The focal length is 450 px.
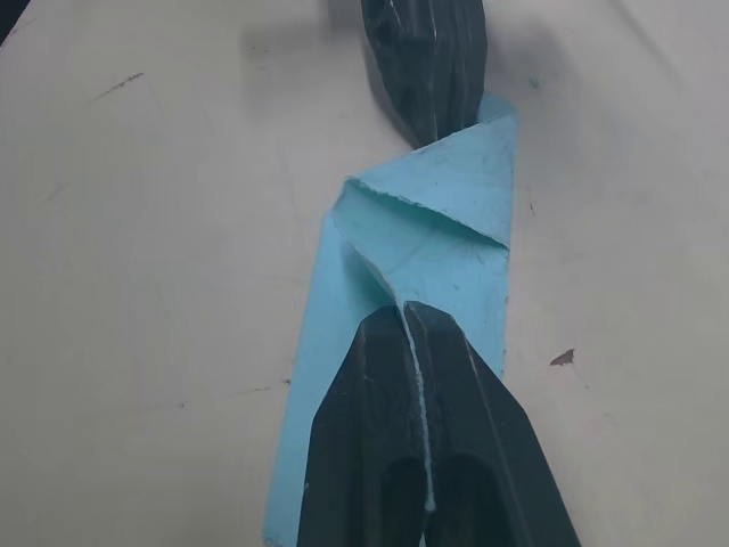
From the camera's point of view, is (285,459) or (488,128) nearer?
(285,459)

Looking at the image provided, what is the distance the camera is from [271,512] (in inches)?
3.57

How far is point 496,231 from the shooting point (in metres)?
0.12

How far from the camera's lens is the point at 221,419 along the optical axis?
0.10 meters

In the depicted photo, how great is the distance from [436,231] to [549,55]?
100 mm

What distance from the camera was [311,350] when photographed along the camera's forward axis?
10.6cm

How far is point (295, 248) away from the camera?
0.399ft

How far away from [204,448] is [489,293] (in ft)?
0.25

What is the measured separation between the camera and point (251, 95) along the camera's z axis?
0.513 feet

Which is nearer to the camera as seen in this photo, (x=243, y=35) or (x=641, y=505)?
(x=641, y=505)

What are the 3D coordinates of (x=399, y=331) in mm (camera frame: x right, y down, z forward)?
(6, 10, 76)

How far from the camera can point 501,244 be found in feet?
0.40

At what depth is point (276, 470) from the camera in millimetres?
95

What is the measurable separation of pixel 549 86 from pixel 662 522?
0.14 metres

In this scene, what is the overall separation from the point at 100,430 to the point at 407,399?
0.246ft

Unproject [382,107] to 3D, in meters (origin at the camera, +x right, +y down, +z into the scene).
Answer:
(0.006, -0.056, 0.152)

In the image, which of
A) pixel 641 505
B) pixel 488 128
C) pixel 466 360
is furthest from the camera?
pixel 488 128

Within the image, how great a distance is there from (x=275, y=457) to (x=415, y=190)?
0.07m

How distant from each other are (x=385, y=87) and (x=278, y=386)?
0.337 ft

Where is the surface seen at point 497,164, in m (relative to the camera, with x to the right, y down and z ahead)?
(0.039, -0.031, 0.131)

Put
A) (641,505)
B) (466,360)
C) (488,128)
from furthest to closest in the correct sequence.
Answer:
(488,128) → (641,505) → (466,360)

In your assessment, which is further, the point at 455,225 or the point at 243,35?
the point at 243,35

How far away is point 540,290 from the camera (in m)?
0.12
